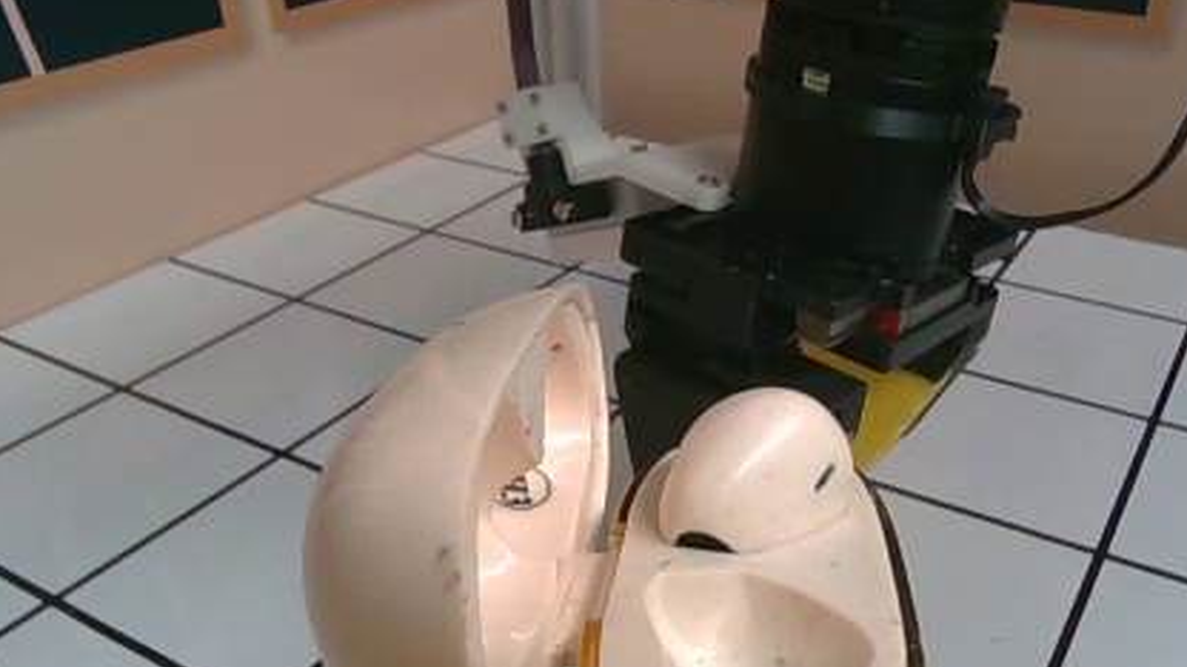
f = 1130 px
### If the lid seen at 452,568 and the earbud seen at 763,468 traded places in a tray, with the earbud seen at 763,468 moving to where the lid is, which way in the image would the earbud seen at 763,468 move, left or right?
left

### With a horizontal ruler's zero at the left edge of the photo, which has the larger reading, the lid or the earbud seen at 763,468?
the earbud

